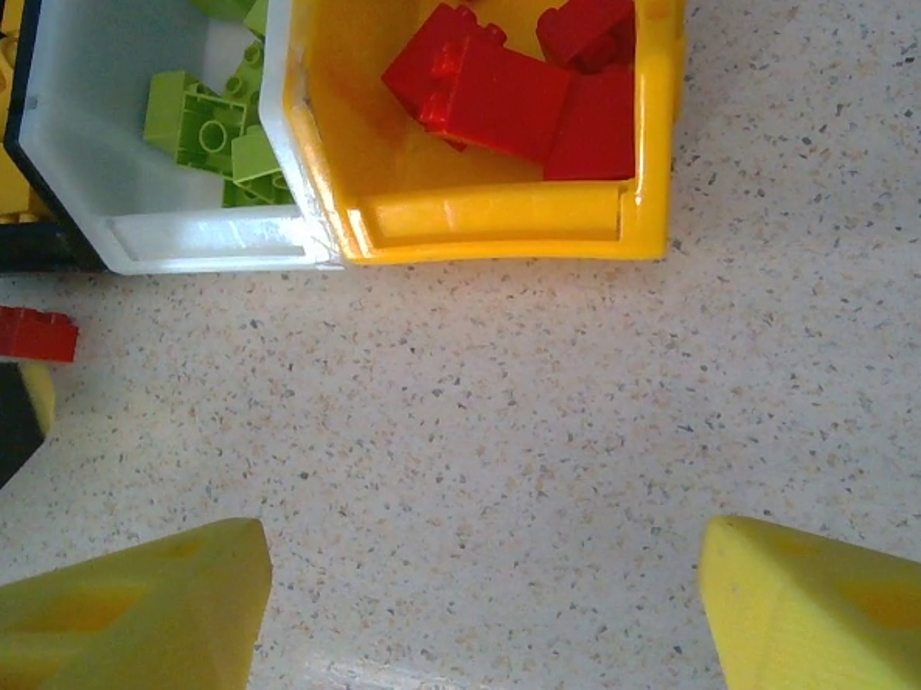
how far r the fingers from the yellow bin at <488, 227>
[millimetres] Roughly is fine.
139
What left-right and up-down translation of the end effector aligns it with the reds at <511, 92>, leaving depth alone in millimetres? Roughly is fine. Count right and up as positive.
+10, +52
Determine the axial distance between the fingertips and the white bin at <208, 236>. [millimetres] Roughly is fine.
171
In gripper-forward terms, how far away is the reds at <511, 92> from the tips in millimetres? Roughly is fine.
146
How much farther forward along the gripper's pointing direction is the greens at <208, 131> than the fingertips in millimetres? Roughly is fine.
198
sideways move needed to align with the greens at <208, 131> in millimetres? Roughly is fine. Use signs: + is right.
-115
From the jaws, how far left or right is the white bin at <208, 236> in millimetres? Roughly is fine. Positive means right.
-111
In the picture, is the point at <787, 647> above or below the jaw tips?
below
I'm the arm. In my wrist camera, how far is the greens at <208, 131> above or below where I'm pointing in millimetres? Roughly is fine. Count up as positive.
+32
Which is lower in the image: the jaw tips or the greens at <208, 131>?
the jaw tips
